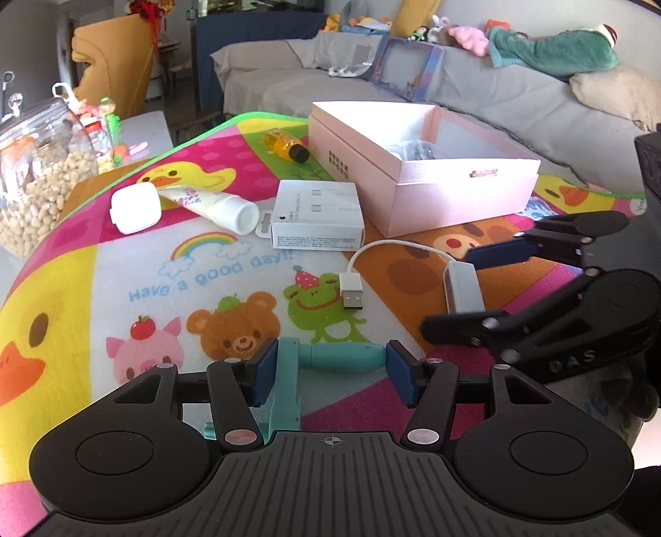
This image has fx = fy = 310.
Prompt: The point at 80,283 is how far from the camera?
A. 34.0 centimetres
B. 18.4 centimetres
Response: B

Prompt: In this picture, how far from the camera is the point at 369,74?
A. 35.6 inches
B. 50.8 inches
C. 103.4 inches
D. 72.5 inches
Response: B

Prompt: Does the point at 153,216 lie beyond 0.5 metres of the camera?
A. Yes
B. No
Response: B

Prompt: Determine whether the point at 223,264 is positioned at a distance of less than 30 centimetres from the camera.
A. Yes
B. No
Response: A

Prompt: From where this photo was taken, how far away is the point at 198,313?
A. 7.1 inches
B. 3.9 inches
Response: A

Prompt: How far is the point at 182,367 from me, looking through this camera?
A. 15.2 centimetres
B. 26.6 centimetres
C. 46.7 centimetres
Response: A

